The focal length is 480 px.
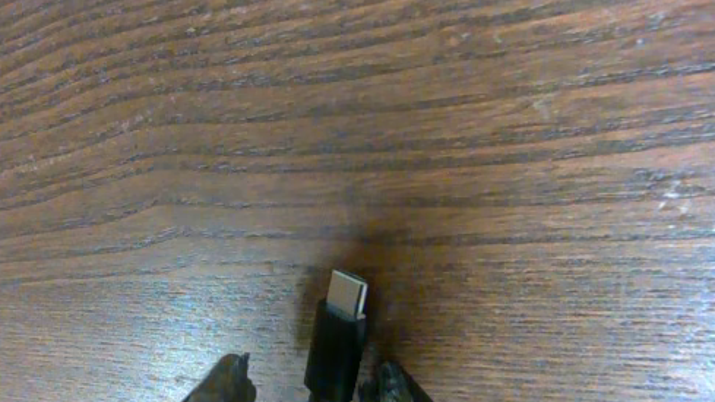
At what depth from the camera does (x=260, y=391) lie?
111 millimetres

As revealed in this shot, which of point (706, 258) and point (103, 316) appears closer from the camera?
point (706, 258)

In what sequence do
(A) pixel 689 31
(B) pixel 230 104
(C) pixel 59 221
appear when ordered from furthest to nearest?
(C) pixel 59 221, (B) pixel 230 104, (A) pixel 689 31

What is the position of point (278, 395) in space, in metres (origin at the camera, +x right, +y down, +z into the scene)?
(-0.019, 0.046, 0.109)

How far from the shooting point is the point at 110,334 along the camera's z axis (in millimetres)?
122

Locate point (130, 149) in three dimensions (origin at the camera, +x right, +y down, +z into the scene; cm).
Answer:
(-5.2, -1.2, 10.5)

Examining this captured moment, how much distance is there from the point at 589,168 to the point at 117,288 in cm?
11.0

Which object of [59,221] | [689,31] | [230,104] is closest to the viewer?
[689,31]

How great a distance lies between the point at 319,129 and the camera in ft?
0.294

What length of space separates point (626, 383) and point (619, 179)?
3.6 cm

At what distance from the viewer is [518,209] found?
0.271ft

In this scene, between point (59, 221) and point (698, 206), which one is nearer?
point (698, 206)

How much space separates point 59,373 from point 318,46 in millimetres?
125

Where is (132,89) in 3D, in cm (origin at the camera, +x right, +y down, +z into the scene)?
(-5.0, -2.5, 10.0)

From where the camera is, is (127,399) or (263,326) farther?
(127,399)

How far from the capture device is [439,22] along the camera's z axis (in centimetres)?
7.9

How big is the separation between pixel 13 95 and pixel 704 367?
0.508 feet

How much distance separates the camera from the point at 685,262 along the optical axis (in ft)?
0.253

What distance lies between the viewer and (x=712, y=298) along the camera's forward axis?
77mm

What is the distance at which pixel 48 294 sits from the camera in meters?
0.127

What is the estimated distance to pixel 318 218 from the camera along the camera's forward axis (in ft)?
0.310

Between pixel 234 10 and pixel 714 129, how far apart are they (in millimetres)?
80

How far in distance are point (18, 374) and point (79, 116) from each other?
0.310ft
